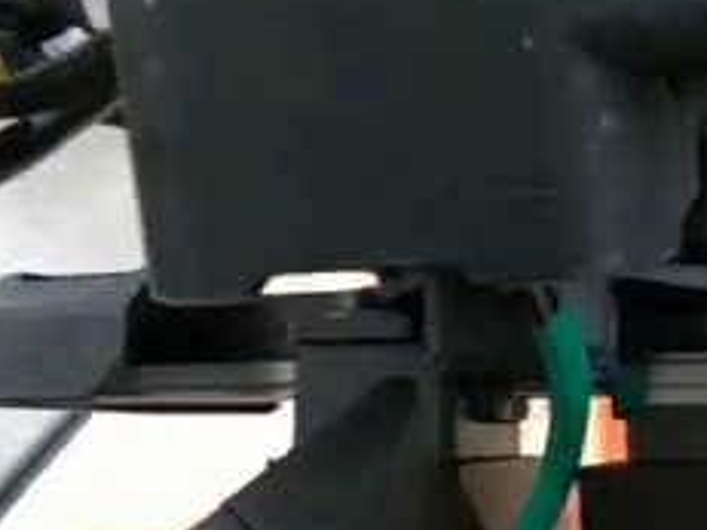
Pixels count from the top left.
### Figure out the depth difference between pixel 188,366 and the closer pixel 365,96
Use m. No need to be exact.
0.08m.

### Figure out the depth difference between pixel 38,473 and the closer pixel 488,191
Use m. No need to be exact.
0.42m.

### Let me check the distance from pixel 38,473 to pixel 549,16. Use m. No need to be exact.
0.48m.

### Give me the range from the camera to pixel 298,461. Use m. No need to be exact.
0.08m.

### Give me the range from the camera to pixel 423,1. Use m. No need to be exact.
0.08m.

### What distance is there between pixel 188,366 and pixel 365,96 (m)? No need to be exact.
0.09m.

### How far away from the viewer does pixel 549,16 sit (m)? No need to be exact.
0.08m.

